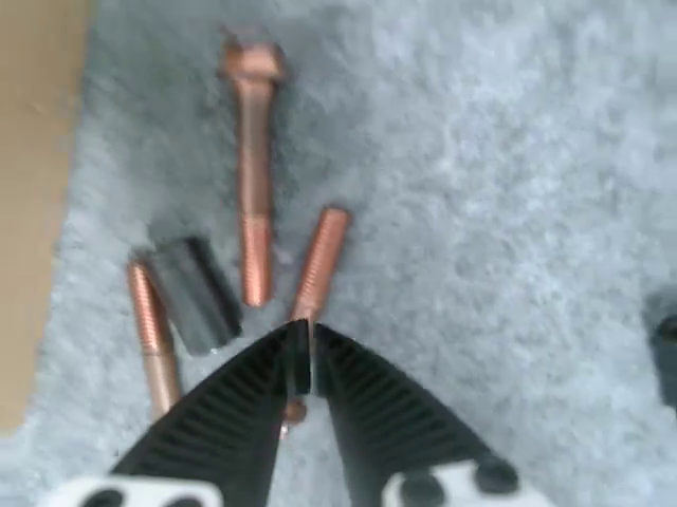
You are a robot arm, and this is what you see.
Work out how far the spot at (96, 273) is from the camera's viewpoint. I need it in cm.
16.1 cm

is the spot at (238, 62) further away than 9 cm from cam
Yes

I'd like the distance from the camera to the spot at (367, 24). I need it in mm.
133 mm

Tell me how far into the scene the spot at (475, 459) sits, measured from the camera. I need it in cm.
7.2 cm

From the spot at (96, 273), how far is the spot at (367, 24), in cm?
11.7 cm

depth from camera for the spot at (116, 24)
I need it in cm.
13.9 cm

